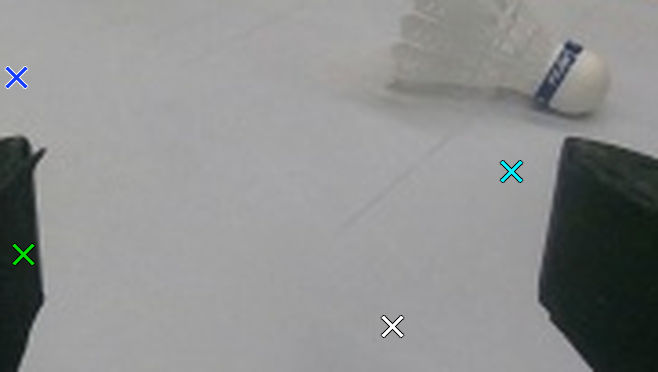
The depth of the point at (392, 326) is 21.3cm.
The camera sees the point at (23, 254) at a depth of 8.8cm.
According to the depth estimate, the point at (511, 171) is 28.4cm from the camera.
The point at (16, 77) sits 32.1cm from the camera.
